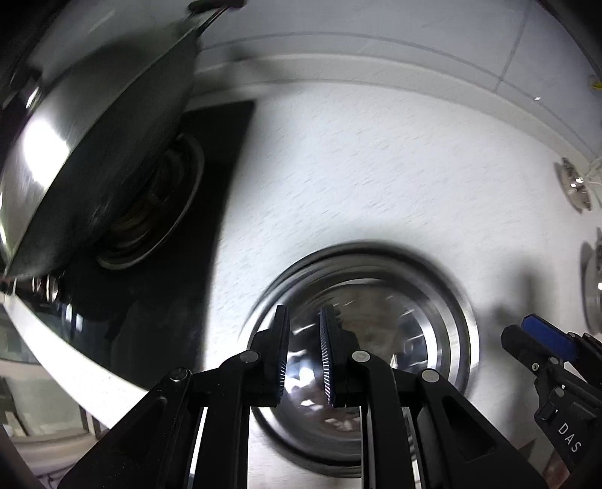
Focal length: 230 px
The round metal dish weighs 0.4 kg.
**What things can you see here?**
There is a wok over a black stove, a round shiny metal dish on a white counter, and black gripper parts.

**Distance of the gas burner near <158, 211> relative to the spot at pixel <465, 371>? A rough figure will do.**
about 35 centimetres

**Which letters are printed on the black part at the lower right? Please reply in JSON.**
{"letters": "DAS"}

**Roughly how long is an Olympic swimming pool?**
An Olympic swimming pool is 50 metres long.

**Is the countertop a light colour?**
Yes, the countertop is white.

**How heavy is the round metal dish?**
0.4 kg

